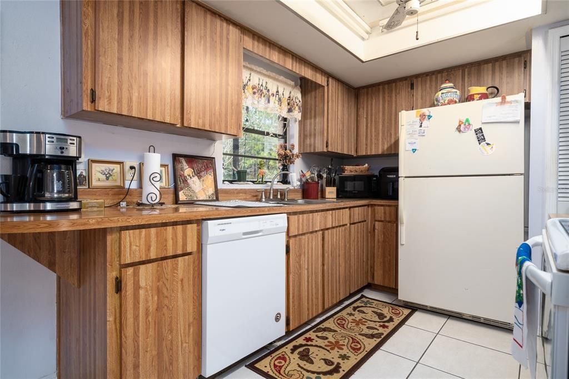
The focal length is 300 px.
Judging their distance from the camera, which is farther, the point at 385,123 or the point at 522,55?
the point at 385,123

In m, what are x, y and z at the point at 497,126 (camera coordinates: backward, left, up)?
(-2.32, -1.64, 0.49)

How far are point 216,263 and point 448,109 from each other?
222 centimetres

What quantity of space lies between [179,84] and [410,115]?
1.97 m

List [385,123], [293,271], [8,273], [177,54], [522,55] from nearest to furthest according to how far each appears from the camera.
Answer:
1. [8,273]
2. [177,54]
3. [293,271]
4. [522,55]
5. [385,123]

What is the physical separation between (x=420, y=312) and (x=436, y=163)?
4.30ft

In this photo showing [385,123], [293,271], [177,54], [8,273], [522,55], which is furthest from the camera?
[385,123]

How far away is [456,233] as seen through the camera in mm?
2488

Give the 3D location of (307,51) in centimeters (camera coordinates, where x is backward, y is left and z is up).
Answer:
(-270, -21, 124)

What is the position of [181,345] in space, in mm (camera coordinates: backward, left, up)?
(-1512, 515, -785)

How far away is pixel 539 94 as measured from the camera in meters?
2.24

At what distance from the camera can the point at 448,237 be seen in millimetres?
2523

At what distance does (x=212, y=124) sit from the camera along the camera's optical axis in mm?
2041

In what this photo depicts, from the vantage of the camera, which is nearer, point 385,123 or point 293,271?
point 293,271

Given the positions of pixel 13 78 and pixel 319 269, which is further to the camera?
pixel 319 269

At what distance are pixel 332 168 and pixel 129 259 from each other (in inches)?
105

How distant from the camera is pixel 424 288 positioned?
264cm

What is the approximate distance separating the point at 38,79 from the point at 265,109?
1688 mm

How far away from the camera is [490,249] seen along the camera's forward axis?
7.71 ft

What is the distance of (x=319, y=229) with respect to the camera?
242 cm

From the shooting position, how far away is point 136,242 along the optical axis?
1.33m

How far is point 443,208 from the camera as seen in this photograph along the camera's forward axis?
255 cm

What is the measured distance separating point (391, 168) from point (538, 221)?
131cm
